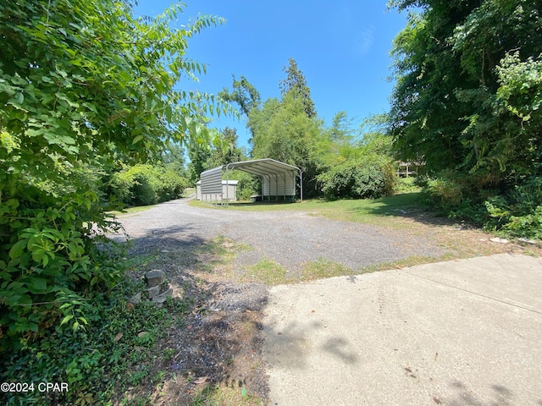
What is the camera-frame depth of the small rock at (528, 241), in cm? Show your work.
Edges: (517, 240), (536, 242)
Actual size across the line of sight ≈ 35.1 cm
Apparent size = √((536 - 517)² + (242 - 240)²) = 19 px
Focal length ≈ 220 px
Distance = focal length · actual size / apparent size = 220 · 35.1 / 19 = 406.4 cm
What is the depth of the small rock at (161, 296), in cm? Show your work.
Edges: (153, 301), (172, 291)
Actual size across the line of sight ≈ 22.8 cm
Apparent size = √((172 - 153)² + (301 - 291)²) = 21 px
Distance = focal length · actual size / apparent size = 220 · 22.8 / 21 = 238.9 cm
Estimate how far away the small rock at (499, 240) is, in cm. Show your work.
Edges: (490, 238), (509, 242)
Actual size across the line of sight ≈ 36.6 cm
Apparent size = √((509 - 490)² + (242 - 238)²) = 19 px
Distance = focal length · actual size / apparent size = 220 · 36.6 / 19 = 423.8 cm
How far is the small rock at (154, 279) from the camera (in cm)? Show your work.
Edges: (145, 278), (164, 278)
Actual size across the line of sight ≈ 21.4 cm
Apparent size = 164 - 145 = 19 px
Distance = focal length · actual size / apparent size = 220 · 21.4 / 19 = 247.8 cm
